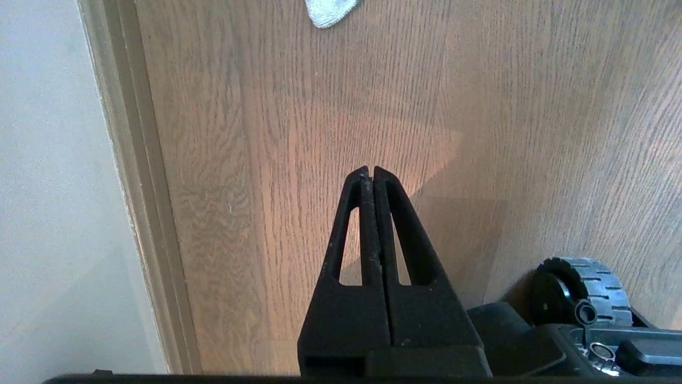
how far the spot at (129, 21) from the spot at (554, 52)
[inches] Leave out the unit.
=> 20
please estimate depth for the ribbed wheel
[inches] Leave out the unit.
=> 18
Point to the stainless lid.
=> Not in view.
